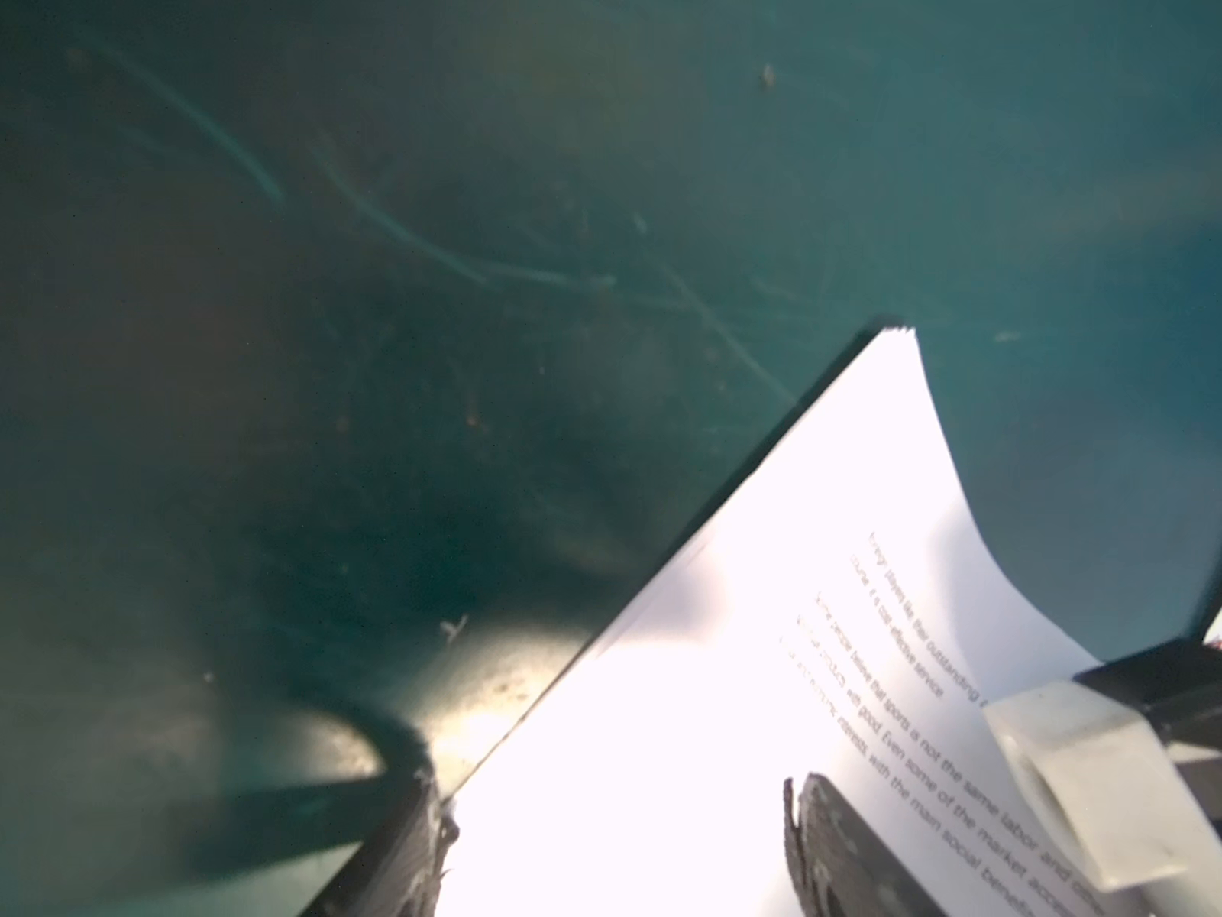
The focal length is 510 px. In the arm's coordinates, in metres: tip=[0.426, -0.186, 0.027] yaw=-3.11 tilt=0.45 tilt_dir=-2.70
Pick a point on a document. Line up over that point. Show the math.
Document: pixel (820, 644)
Spot straight below the gripper: (594, 743)
Error right in the picture ≈ 0.058 m
Error up in the picture ≈ 0.008 m
Picture right, in the arm's axes = (cos(yaw), sin(yaw)) = (cos(-3.11), sin(-3.11)) = (-1.000, -0.032)
Picture up, in the arm's axes = (-sin(yaw), cos(yaw)) = (0.032, -1.000)
Move = error right * picture right + error up * picture up = 0.058 * (-1.000, -0.032) + 0.008 * (0.032, -1.000) = (-0.058, -0.010) m
New position = tip + move = (0.426, -0.186) + (-0.058, -0.010) = (0.368, -0.196) m
Distance to move = sqrt((-0.058)^2 + (-0.010)^2) = 0.059 m
Lined up to begin with (within 0.02 m)? 0.059 >= 0.02, so no
